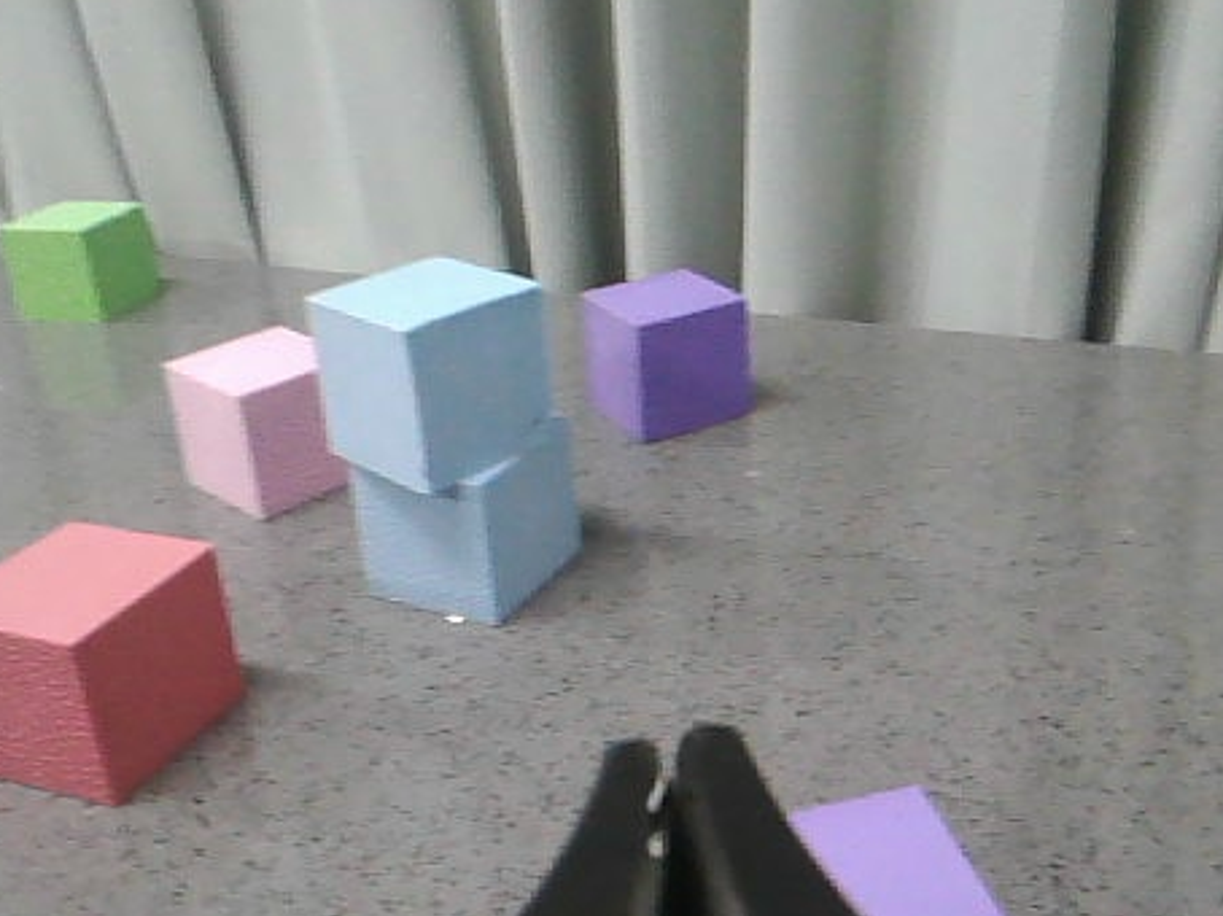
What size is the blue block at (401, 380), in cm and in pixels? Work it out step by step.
Physical span ≈ 7.9 cm
Edges: (324, 393), (545, 357)
Apparent span = √((545 - 324)² + (393 - 357)²) = 224 px
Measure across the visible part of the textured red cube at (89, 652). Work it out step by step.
Physical span ≈ 9.0 cm
Edges: (50, 535), (134, 788)
Apparent span = √((134 - 50)² + (788 - 535)²) = 267 px
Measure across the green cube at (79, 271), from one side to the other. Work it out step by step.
Physical span ≈ 7.3 cm
Edges: (79, 203), (79, 319)
Apparent span = 319 - 203 = 116 px
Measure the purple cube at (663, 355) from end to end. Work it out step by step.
Physical span ≈ 7.9 cm
Edges: (587, 361), (748, 349)
Apparent span = √((748 - 587)² + (361 - 349)²) = 161 px
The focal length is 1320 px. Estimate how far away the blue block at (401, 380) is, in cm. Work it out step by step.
Depth = focal length × physical span / apparent span = 1320 × 7.9 / 224 = 46.6 cm
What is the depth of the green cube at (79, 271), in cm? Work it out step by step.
Depth = focal length × physical span / apparent span = 1320 × 7.3 / 116 = 83.1 cm
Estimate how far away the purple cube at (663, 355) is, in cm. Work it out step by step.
Depth = focal length × physical span / apparent span = 1320 × 7.9 / 161 = 64.8 cm
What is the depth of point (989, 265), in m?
0.719
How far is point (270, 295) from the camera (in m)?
0.857
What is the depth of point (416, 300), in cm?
45.8
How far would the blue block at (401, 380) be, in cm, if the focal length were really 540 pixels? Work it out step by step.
Depth = focal length × physical span / apparent span = 540 × 7.9 / 224 = 19.0 cm
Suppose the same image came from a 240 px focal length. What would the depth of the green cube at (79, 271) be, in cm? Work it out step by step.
Depth = focal length × physical span / apparent span = 240 × 7.3 / 116 = 15.1 cm
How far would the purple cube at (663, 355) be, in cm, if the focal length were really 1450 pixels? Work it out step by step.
Depth = focal length × physical span / apparent span = 1450 × 7.9 / 161 = 71.1 cm
